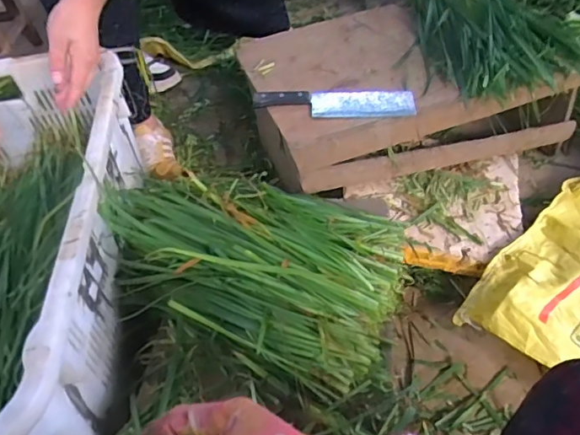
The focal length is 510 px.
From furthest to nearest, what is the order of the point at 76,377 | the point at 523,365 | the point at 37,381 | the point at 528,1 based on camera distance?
the point at 528,1 > the point at 523,365 > the point at 76,377 > the point at 37,381

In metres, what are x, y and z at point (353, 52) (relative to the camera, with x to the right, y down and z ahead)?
(0.122, -0.312, 0.960)

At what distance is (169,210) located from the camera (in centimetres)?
67.0

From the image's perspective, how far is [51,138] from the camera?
0.917 m

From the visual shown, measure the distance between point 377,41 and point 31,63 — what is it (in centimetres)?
60.3

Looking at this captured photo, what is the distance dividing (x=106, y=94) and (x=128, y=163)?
12.7 centimetres

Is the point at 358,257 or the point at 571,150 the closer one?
the point at 358,257

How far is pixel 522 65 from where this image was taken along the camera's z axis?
2.718 feet

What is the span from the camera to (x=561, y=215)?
35.63 inches

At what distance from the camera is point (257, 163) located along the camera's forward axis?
3.776 feet

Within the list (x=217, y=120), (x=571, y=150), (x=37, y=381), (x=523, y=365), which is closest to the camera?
(x=37, y=381)

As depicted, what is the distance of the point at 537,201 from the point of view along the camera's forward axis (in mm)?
958

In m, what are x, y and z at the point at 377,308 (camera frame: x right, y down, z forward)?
(0.094, 0.098, 0.535)

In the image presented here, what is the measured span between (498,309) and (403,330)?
0.529 ft

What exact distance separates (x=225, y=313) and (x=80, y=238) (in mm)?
180

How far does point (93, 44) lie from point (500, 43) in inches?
25.65

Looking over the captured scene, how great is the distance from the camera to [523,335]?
0.708 m

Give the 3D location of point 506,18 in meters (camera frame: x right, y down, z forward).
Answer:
(0.388, -0.356, 0.887)

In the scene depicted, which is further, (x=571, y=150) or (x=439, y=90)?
(x=571, y=150)

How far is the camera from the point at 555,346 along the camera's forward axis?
0.699 m

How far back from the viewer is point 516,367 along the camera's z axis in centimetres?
76.3

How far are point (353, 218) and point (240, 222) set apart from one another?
149mm

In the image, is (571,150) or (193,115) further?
(193,115)
